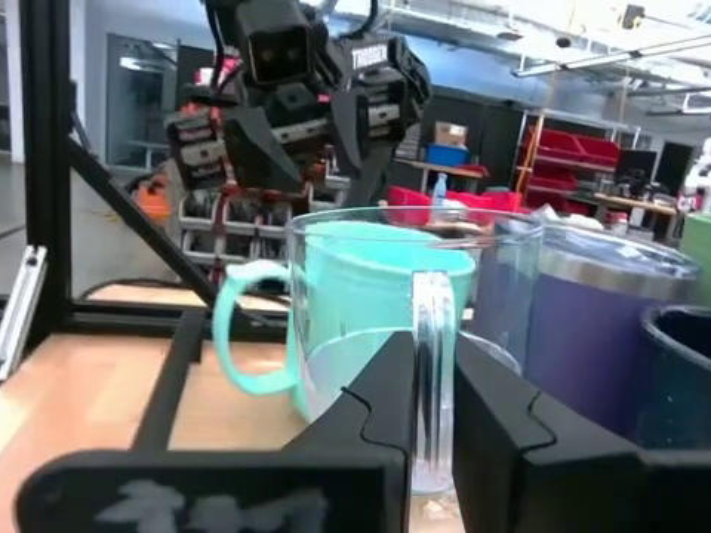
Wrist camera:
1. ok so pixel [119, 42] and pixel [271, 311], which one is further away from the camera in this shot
Pixel [119, 42] is further.
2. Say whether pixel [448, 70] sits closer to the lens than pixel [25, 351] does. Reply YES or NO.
NO
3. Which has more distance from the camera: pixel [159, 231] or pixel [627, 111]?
It's pixel [627, 111].
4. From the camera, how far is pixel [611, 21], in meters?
About 4.63 m from the camera.
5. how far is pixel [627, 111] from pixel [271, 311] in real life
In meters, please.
It comes to 5.44 m.
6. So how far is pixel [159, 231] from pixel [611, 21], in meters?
The distance is about 5.47 m.
